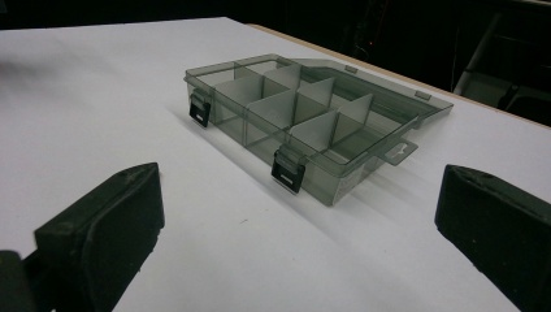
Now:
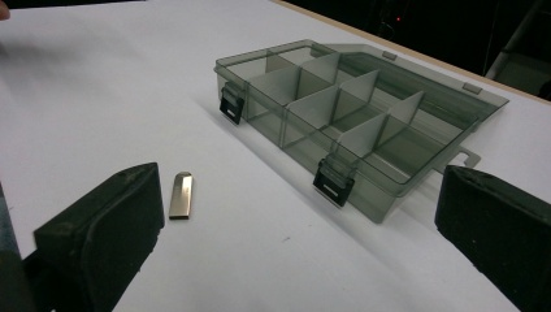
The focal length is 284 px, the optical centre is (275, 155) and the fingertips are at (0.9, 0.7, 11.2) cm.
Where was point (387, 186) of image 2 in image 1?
[332, 168]
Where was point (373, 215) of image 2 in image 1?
[324, 198]
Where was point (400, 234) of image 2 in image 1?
[349, 215]
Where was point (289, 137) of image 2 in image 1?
[251, 135]
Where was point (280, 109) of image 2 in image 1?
[241, 109]
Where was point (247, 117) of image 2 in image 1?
[215, 121]
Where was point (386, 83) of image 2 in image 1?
[344, 90]
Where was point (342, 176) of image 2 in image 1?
[293, 163]
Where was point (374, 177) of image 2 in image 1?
[320, 161]
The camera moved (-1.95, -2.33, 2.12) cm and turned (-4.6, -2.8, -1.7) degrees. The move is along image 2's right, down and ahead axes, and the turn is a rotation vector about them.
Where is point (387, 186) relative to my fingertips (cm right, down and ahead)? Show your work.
Same point in image 1: (332, 168)
Lens distortion: small
Corrected for the turn = (332, 168) rotated by (4.6, 2.8, 1.7) degrees = (346, 147)
Shift in x = 346 - 387 = -41 px
Pixels from centre = 346 - 275 = 71 px
Depth = (focal length * move right - pixels from centre * move ahead) / shift = (284 * (-1.95) - 71 * 2.12) / (-41) = (-553.8 - 150.52) / (-41) = -704.32 / (-41) = 17.2 cm
Right of the camera = (x - centre x) * depth / focal length = (387 - 275) * 17.2 / 284 = 6.8 cm
Down from the camera = (y - centre y) * depth / focal length = (186 - 155) * 17.2 / 284 = 1.9 cm
Offset = (right, down, depth) - fingertips = (6.8, 1.9, 17.2) - (0.9, 0.7, 11.2) = (5.9, 1.2, 6.0) cm
Is that point where the fingertips would close? no
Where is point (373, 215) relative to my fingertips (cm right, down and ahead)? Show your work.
Same point in image 1: (324, 198)
Lens distortion: small
Corrected for the turn = (324, 198) rotated by (4.6, 2.8, 1.7) degrees = (337, 177)
Shift in y = 177 - 215 = -38 px
Pixels from centre = 177 - 155 = 22 px
Depth = (focal length * move down - pixels from centre * move ahead) / shift = (284 * (-2.33) - 22 * 2.12) / (-38) = (-661.72 - 46.64) / (-38) = -708.36 / (-38) = 18.6 cm
Right of the camera = (x - centre x) * depth / focal length = (373 - 275) * 18.6 / 284 = 6.4 cm
Down from the camera = (y - centre y) * depth / focal length = (215 - 155) * 18.6 / 284 = 3.9 cm
Offset = (right, down, depth) - fingertips = (6.4, 3.9, 18.6) - (0.9, 0.7, 11.2) = (5.5, 3.2, 7.4) cm
Is that point where the fingertips would close? no
